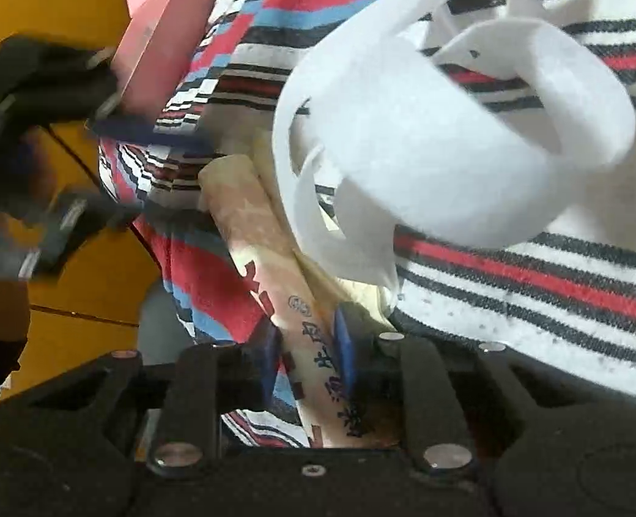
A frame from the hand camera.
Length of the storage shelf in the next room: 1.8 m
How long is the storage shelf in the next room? 1.8 m
Camera distance of the rolled shopping bag @ column 276, row 262? (in m) Just the number. 0.157
Give me the depth of the spot at column 25, row 18. (in m) Just the number. 1.065
Need to know if the spot at column 313, row 292 is further from the camera than the spot at column 501, row 262. yes
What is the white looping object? A soft-looking white strip, curled into loops
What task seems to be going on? A gripper seems to be picking up or handling a rolled item with printing on it.
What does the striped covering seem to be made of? It seems to be made of woven fabric.
0.1 m — is the spot at column 495, row 410 closer than that to the camera? yes
